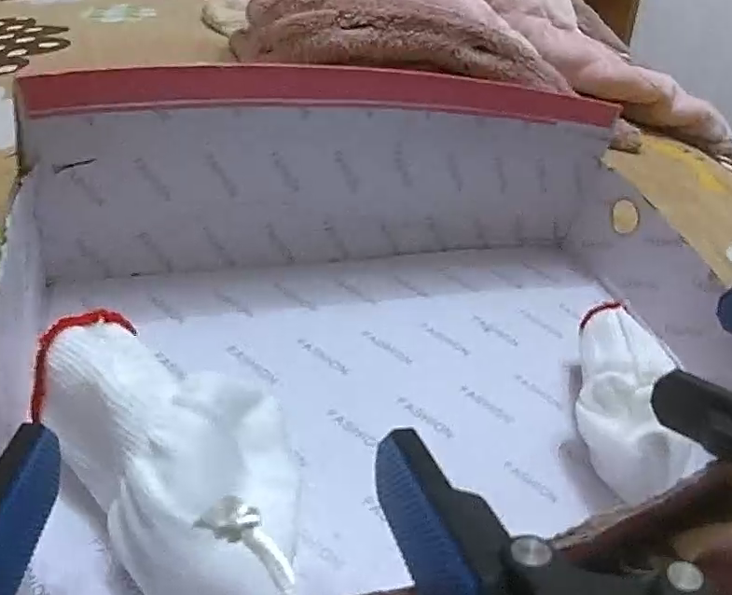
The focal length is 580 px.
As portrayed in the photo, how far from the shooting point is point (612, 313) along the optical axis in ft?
0.71

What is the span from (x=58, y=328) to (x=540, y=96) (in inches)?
8.63

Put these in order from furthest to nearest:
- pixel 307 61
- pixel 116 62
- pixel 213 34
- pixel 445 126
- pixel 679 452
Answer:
pixel 213 34 > pixel 116 62 > pixel 307 61 > pixel 445 126 > pixel 679 452

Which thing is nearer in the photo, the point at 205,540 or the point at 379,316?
the point at 205,540

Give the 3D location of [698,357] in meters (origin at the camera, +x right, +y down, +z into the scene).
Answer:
(0.164, 0.028, 0.241)

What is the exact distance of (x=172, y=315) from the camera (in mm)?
211

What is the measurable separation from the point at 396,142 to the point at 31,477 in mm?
191

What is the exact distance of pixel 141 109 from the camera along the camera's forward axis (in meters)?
0.18

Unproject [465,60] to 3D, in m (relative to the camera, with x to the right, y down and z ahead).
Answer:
(0.085, -0.179, 0.412)

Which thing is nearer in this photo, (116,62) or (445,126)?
(445,126)

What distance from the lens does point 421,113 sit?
0.749 feet

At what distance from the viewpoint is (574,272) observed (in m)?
0.30

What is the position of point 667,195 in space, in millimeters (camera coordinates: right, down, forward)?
(275, -85, 454)

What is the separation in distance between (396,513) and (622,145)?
20.27 inches

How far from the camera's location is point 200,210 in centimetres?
21.8

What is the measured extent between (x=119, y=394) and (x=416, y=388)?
0.12 m

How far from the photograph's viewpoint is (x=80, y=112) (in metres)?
0.17

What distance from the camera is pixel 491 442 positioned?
198 mm

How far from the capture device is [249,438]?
140mm

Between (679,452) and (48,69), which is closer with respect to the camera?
(679,452)

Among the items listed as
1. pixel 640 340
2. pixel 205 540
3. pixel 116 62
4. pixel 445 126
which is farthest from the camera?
pixel 116 62

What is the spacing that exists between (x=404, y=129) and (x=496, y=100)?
46 millimetres

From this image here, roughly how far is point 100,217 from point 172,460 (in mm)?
123
